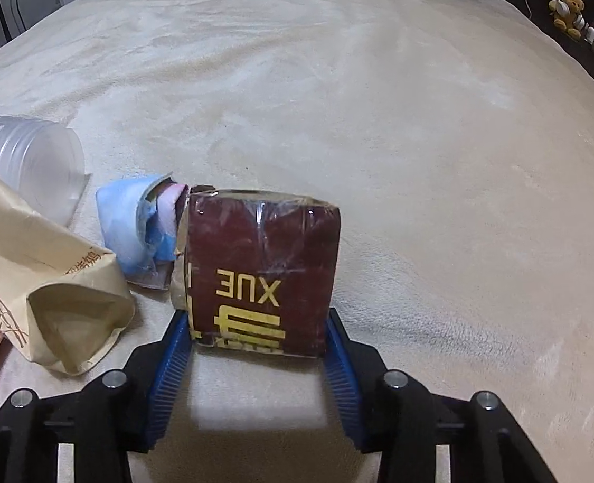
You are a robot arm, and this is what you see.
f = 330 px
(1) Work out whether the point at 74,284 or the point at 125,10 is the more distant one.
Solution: the point at 125,10
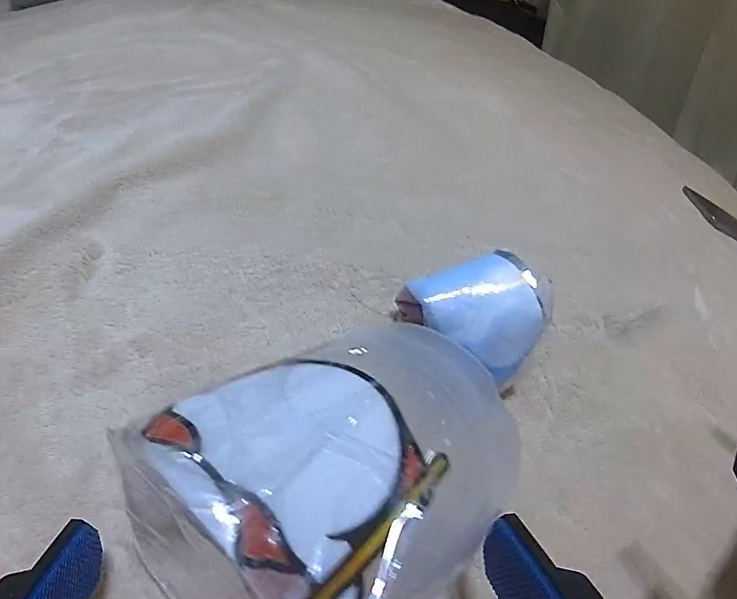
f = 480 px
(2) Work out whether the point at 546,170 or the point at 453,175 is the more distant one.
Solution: the point at 546,170
